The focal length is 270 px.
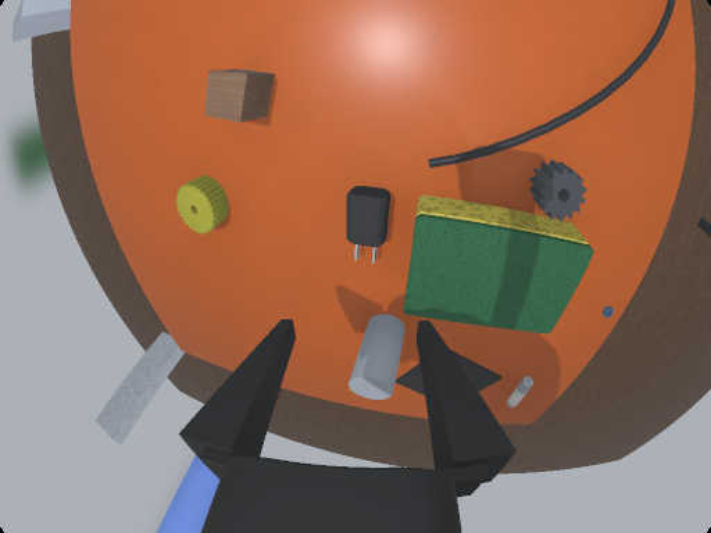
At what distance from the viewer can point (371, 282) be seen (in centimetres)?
22.2

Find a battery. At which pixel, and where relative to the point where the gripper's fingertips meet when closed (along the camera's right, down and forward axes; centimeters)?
(520, 392), offset (18.1, 10.0, 8.2)

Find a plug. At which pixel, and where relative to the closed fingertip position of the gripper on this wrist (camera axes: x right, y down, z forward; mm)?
(367, 217), offset (7, -68, 5)

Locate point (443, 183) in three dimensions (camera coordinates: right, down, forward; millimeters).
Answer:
(55, -52, 161)

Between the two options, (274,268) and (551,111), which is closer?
(551,111)

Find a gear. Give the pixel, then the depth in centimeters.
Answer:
(553, 186), 12.1 centimeters

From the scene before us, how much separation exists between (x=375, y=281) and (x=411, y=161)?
0.328 feet

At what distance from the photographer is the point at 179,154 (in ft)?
0.643

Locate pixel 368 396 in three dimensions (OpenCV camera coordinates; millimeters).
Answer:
(11, 105, 205)

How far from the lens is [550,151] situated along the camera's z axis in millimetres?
127

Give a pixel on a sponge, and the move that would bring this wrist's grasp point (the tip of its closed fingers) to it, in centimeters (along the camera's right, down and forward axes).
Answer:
(492,265), offset (7.9, -3.8, -1.6)

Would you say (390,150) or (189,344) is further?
(189,344)

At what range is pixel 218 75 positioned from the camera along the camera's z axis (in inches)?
4.78

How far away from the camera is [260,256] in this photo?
239mm

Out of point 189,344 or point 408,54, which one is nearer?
point 408,54

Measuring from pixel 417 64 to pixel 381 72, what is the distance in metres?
0.022

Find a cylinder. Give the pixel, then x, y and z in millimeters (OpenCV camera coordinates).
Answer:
(378, 358), at (17, 70, 200)

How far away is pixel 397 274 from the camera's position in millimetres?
211

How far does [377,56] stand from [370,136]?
0.168 feet

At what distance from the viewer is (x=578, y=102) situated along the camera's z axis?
4.04 inches

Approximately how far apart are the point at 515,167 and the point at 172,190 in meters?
0.290

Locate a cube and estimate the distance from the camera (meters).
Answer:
(238, 95), 0.127 meters

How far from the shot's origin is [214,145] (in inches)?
7.22
